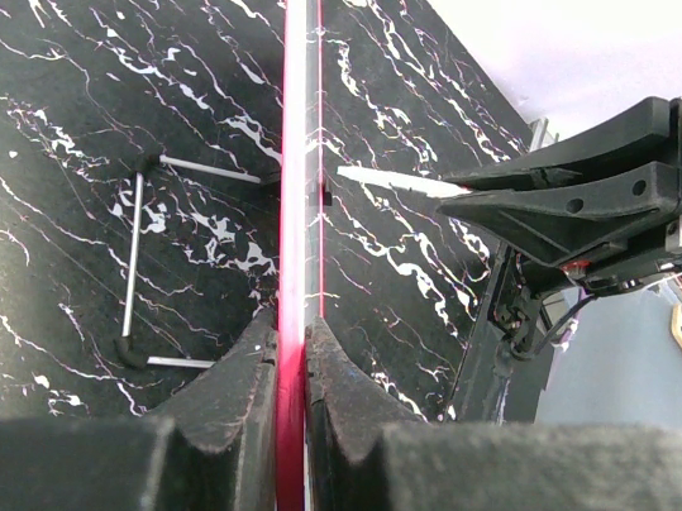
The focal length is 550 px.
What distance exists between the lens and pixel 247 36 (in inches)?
19.45

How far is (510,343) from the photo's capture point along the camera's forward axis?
0.614 m

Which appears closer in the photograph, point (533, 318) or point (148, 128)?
point (148, 128)

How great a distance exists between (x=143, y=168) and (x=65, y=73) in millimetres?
84

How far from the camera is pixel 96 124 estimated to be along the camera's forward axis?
0.374m

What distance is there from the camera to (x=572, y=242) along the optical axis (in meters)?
0.316

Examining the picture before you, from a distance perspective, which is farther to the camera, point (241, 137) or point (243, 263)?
point (241, 137)

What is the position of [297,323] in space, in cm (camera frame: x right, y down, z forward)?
(-1.0, 1.5, 12.1)

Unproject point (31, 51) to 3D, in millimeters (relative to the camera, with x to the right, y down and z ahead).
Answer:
(-212, -140, 357)

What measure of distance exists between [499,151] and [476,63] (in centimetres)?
13.3

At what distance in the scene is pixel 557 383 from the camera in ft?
2.152

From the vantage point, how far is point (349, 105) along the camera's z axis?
563 mm

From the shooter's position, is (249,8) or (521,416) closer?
(249,8)

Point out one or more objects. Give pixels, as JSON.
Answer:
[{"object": "wire stand", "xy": [133, 253]}]

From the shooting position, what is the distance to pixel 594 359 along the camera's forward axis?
727mm

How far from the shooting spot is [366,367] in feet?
1.557

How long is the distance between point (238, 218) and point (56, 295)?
0.152m

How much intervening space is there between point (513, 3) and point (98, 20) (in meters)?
0.540
